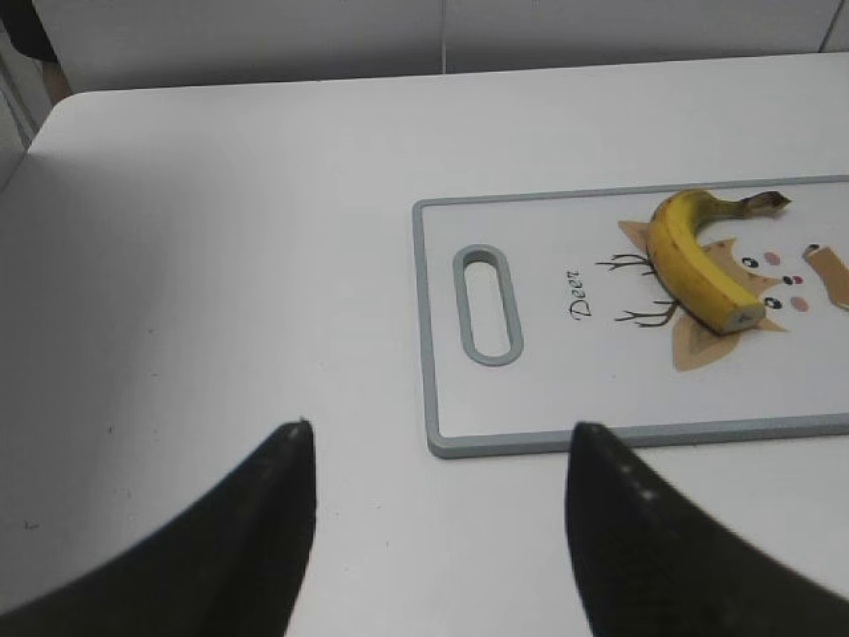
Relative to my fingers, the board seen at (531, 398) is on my right.
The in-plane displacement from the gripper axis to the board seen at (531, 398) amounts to 0.06 metres to the right and 0.13 metres down.
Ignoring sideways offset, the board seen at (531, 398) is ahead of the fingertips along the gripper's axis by 0.26 metres.
